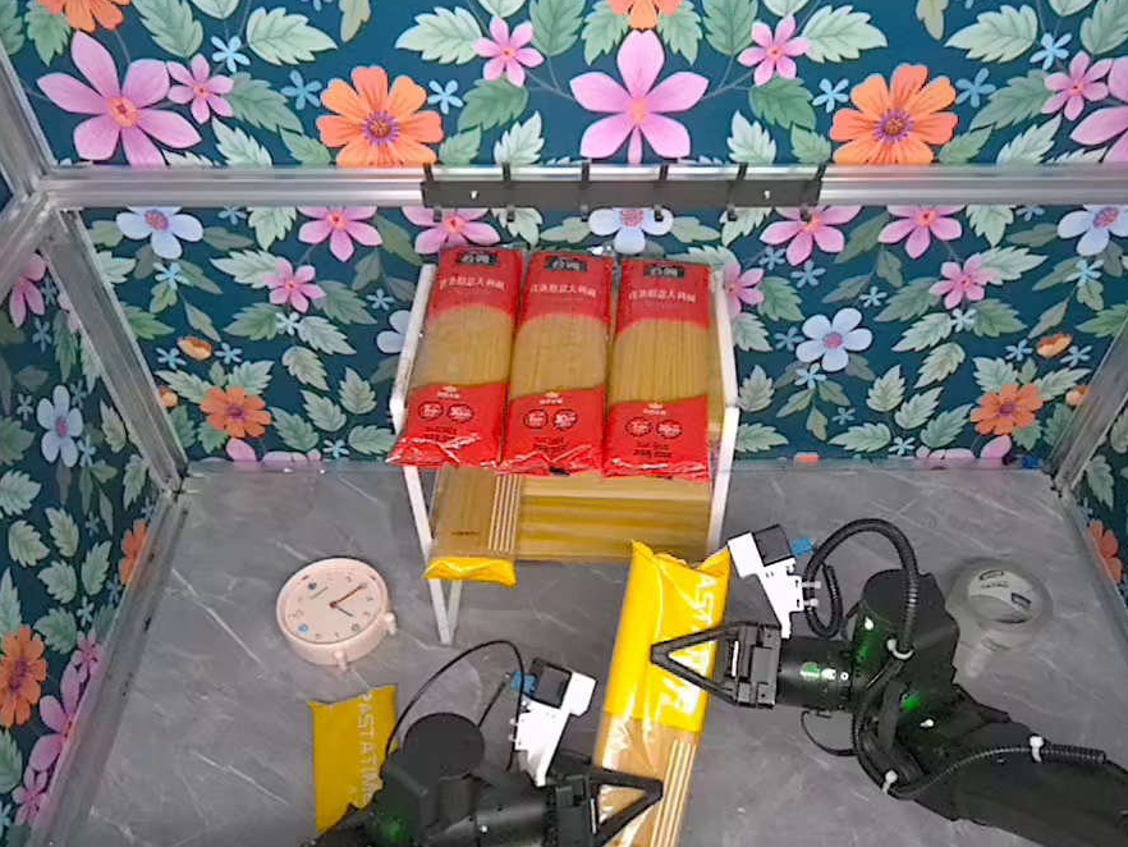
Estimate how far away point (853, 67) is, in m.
0.872
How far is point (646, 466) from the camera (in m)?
0.745
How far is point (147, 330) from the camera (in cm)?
110.6
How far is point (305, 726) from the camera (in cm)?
99.6
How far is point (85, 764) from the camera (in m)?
1.012
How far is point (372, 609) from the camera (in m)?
1.057
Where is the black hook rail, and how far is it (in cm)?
(508, 193), 93.6 cm
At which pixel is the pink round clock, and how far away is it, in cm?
(335, 608), 105.8 cm
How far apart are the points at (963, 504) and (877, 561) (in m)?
0.160
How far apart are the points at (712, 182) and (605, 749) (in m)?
0.574
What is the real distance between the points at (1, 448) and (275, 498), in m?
0.339
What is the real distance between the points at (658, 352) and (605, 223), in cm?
25.9
